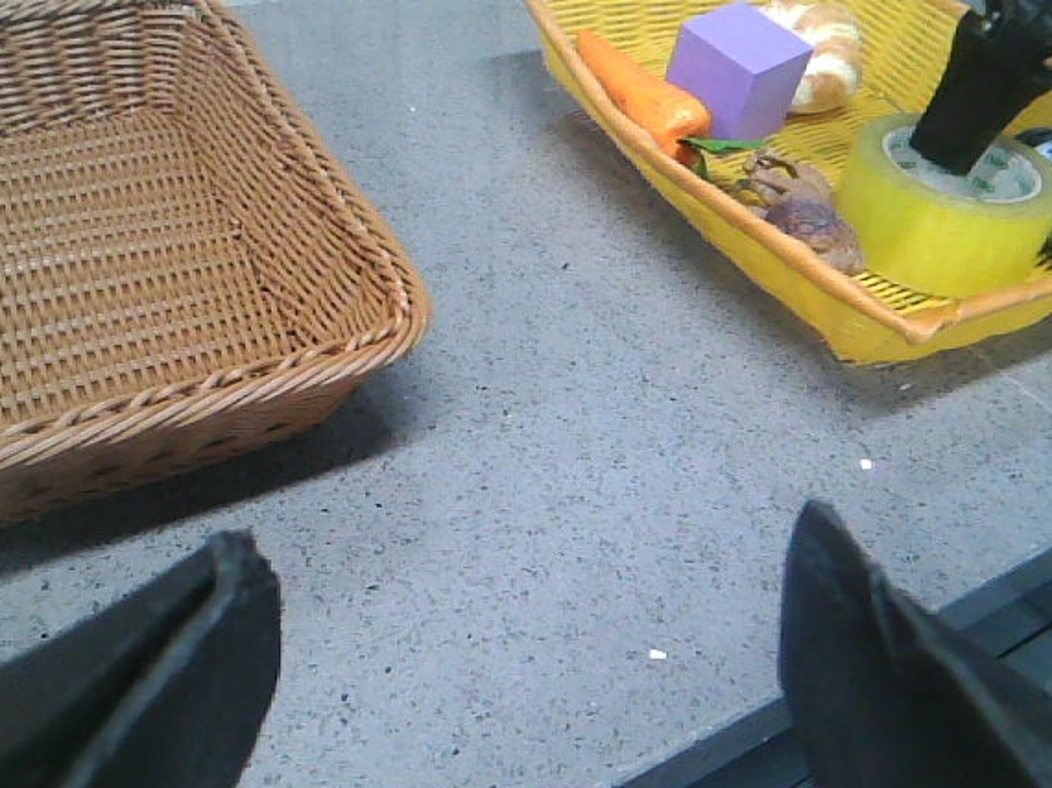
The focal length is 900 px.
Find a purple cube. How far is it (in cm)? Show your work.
Position in the image: (733, 59)
Opposite edges: (675, 47), (792, 95)
Apparent size = √((792 - 675)² + (95 - 47)²) = 126 px
Physical size ≈ 7.6 cm
Distance = focal length × physical size / apparent size = 900 × 7.6 / 126 = 54.3 cm
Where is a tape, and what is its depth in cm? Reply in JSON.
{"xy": [947, 235], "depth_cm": 44.7}
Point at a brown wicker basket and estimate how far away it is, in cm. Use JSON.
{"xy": [185, 277], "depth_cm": 41.5}
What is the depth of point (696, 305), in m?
0.454
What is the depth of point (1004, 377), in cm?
43.4
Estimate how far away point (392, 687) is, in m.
0.292
